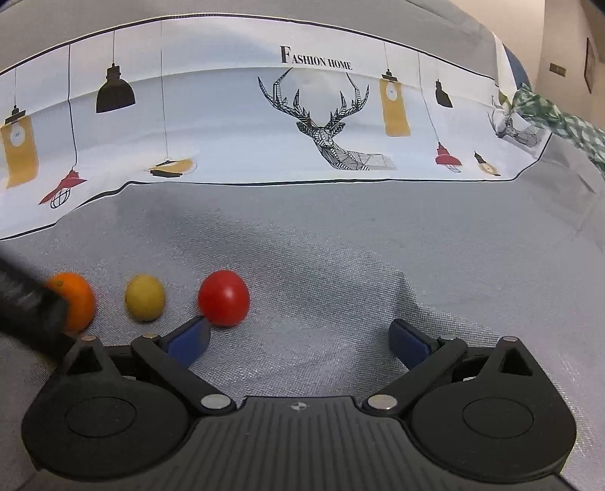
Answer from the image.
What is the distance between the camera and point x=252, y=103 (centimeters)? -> 33.8cm
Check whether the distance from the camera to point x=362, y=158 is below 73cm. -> yes
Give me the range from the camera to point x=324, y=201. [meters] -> 0.264m
